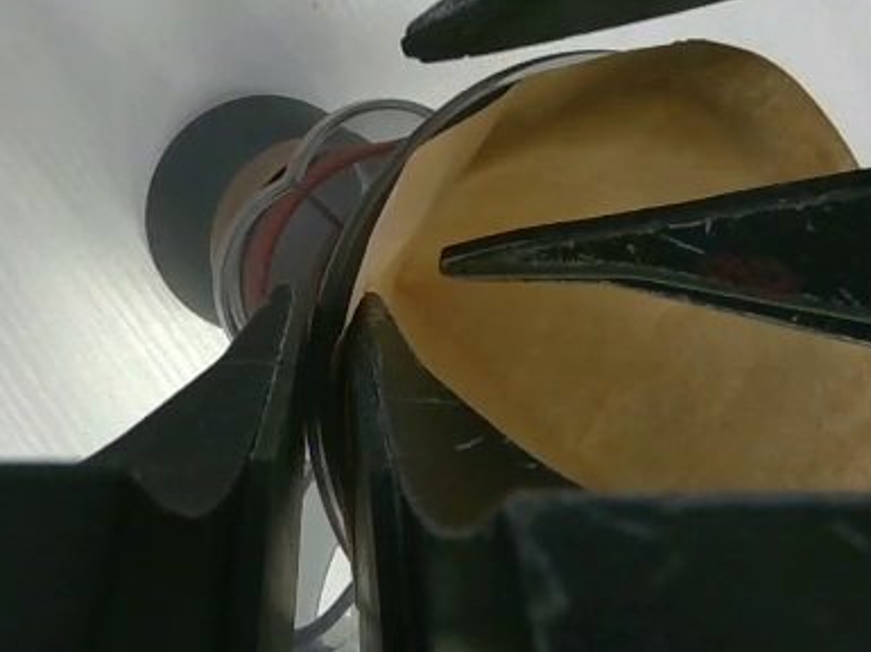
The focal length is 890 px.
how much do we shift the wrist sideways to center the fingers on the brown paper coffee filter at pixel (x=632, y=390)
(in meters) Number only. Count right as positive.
0.061
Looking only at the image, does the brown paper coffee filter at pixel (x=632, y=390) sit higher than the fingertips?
no
